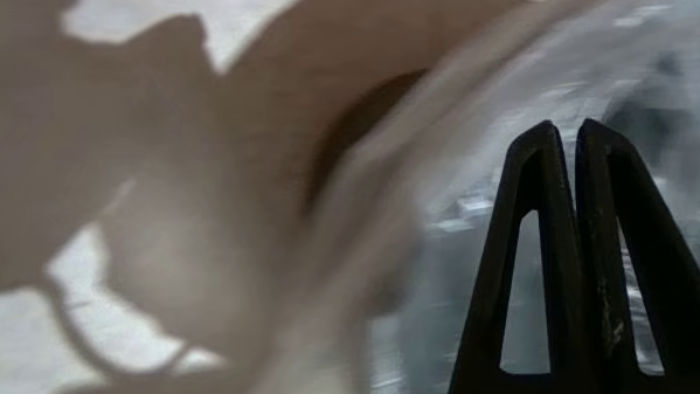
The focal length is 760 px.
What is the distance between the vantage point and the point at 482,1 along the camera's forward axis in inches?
19.74

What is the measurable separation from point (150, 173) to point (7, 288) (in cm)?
9.9

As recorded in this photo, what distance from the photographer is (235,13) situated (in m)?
0.474

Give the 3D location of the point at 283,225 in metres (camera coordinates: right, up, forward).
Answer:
(-0.042, -0.018, 0.507)

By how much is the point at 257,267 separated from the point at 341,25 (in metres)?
0.164

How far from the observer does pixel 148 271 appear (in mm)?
492

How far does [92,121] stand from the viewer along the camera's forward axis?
18.56 inches

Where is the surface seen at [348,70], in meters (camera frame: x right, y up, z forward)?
(-0.001, 0.082, 0.495)

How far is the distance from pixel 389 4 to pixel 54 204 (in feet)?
0.760

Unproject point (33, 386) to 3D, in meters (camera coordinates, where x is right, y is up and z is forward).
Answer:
(-0.181, -0.110, 0.484)

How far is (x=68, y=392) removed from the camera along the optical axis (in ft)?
1.604

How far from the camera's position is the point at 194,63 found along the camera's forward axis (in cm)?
47.6

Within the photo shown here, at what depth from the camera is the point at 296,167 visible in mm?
502

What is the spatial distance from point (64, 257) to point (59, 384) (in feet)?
0.248

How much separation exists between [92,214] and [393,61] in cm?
20.3

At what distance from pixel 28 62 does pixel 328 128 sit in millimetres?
170

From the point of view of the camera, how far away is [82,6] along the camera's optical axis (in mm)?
454

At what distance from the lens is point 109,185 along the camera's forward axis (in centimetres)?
48.1
